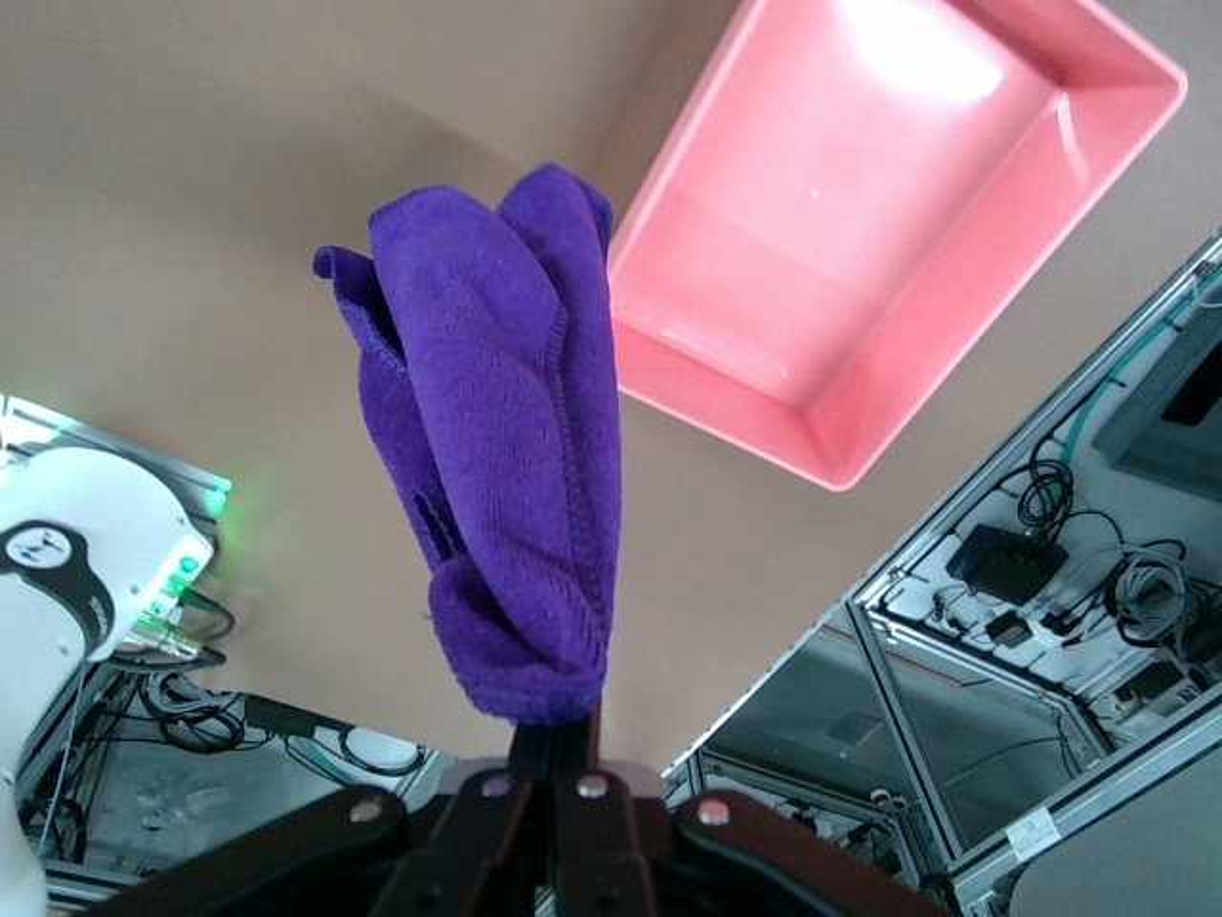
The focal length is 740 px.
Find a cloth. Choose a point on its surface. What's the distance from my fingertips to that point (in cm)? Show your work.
Where the fingertips would meet: at (567, 730), depth ≈ 16.4 cm
Cloth: at (478, 314), depth ≈ 15.6 cm
Ahead = object depth - fingertip depth = 15.6 - 16.4 = -0.8 cm
Right of the fingertips ≈ -1.8 cm
Down from the fingertips ≈ -9.1 cm
Distance = √(ahead² + right² + down²) = √((-0.8)² + (-1.8)² + (-9.1)²) = 9.3 cm
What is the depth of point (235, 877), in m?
0.095
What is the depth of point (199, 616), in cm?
74.1
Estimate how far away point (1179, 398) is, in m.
1.391
